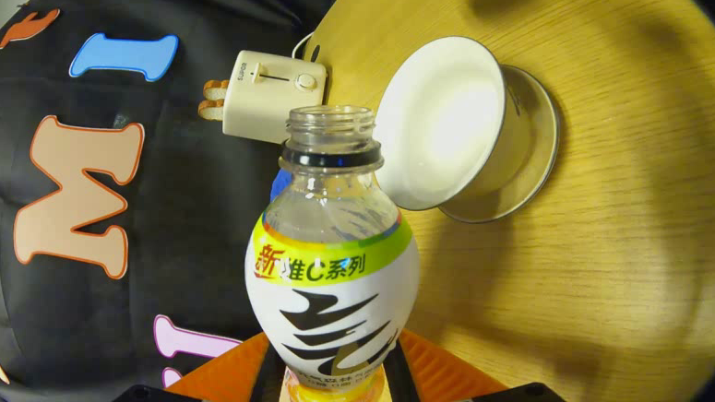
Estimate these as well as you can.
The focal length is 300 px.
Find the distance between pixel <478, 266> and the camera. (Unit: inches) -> About 6.1in.
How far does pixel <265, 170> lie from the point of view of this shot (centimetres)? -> About 63.3cm.
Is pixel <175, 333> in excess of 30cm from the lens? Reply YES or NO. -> YES.
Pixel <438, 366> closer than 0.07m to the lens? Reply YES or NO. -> NO.
